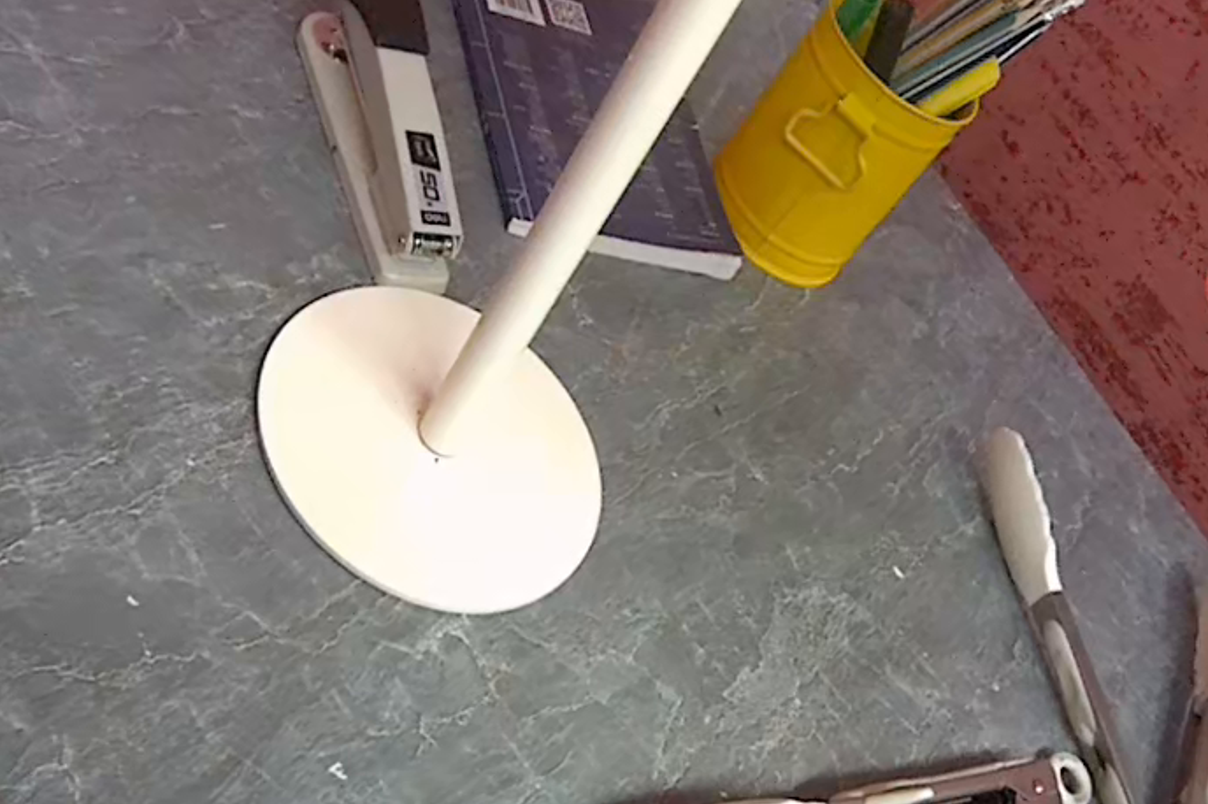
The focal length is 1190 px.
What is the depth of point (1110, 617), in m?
0.623
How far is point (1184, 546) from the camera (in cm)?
70.0
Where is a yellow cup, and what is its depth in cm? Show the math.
Location: (829, 155)
Edges: (740, 245), (882, 82)
Span in pixels = sqrt((882 - 740)^2 + (245 - 82)^2) = 216 px
Actual span ≈ 10.7 cm
Distance = focal length * actual span / span in pixels = 1190 * 10.7 / 216 = 58.9 cm
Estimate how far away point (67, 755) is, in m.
0.331
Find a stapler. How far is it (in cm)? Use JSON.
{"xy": [360, 46], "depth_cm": 50.2}
